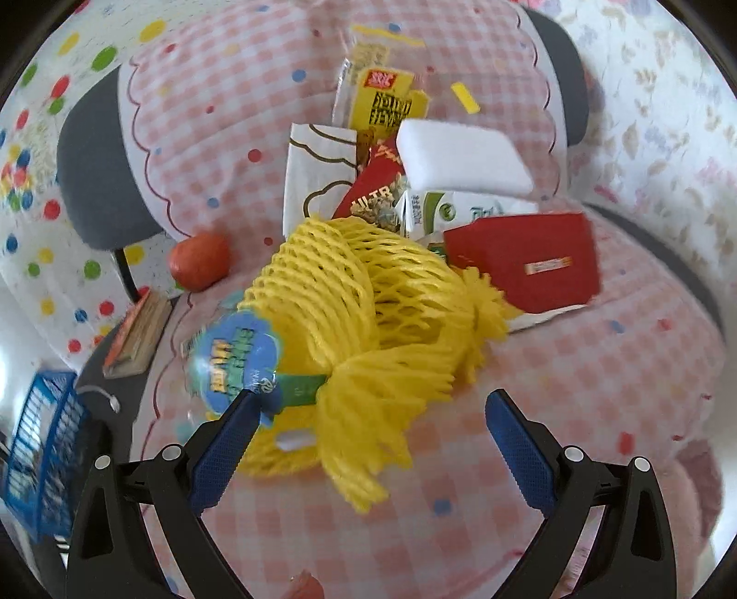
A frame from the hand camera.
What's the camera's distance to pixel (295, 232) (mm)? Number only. 194
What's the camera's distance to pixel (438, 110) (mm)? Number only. 269
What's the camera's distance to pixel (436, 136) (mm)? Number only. 183
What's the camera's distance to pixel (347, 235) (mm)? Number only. 173
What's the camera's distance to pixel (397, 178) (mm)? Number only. 210
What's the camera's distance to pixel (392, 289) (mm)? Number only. 142
